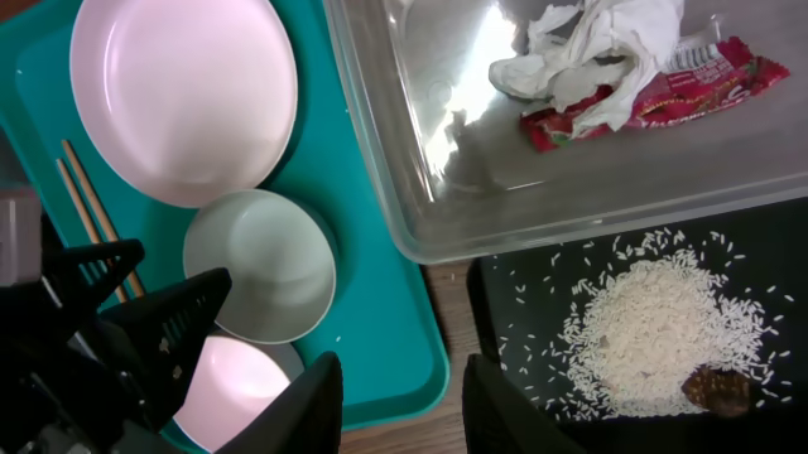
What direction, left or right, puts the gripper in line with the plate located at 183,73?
left

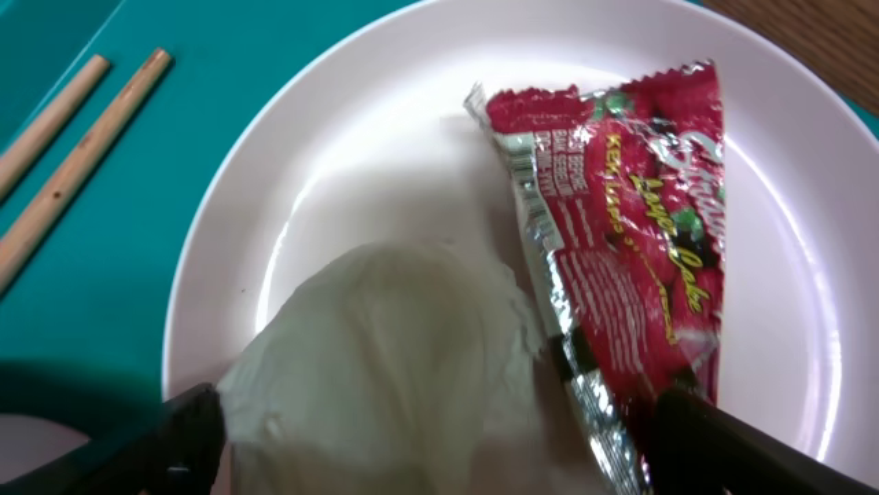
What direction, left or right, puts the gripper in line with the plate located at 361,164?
left

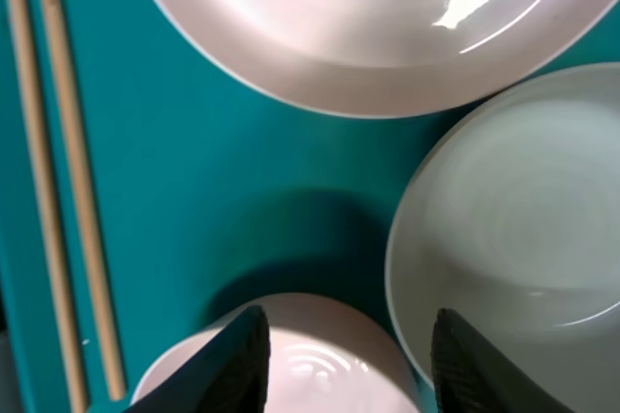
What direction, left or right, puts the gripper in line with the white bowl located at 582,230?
right

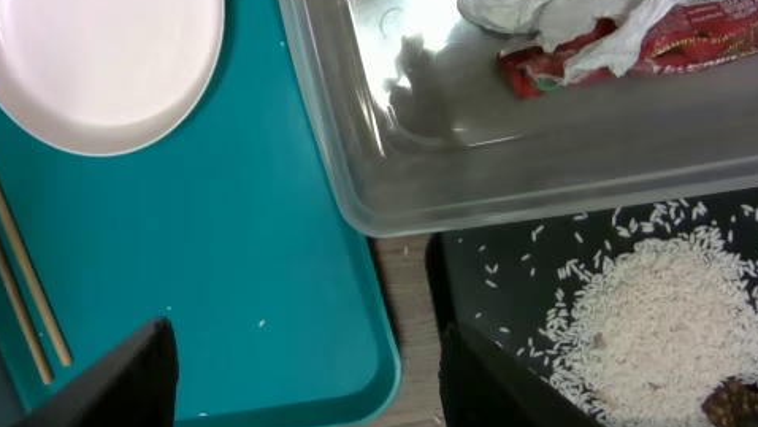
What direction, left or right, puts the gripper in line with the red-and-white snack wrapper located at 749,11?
right

